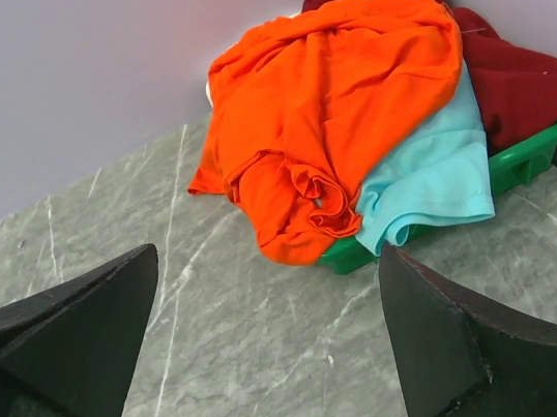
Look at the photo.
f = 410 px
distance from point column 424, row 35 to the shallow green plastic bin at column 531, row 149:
0.140 m
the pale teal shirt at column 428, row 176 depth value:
0.308 m
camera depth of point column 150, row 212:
0.521 m
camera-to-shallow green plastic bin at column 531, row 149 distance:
0.320 m
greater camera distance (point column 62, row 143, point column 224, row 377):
point column 62, row 143
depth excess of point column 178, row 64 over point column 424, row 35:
0.195 m
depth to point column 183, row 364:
0.373 m
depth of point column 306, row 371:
0.331 m
